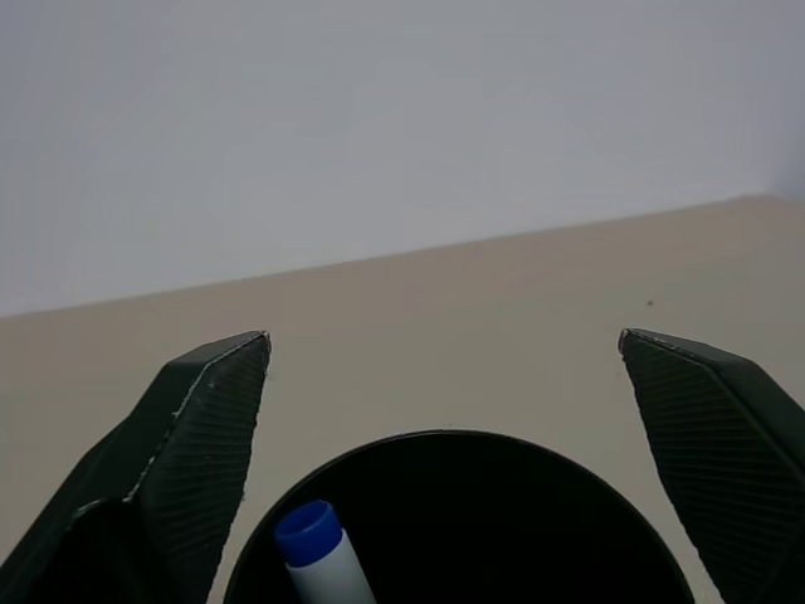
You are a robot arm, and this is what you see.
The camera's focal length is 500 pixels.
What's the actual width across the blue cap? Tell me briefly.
Probably around 0.017 metres.

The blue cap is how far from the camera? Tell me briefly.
Approximately 0.137 metres.

